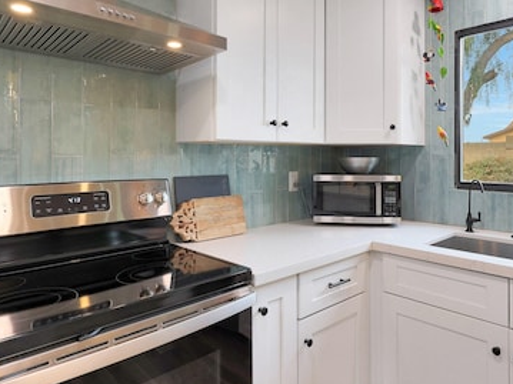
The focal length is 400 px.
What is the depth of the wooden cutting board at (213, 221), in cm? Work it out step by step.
Endpoints: (170, 224), (245, 214)
Physical size ~ 34.8 cm
Size in pixels = sqrt((245 - 170)**2 + (224 - 214)**2) = 76 px
Distance from the camera = focal length * physical size / size in pixels = 400 * 34.8 / 76 = 183.2 cm
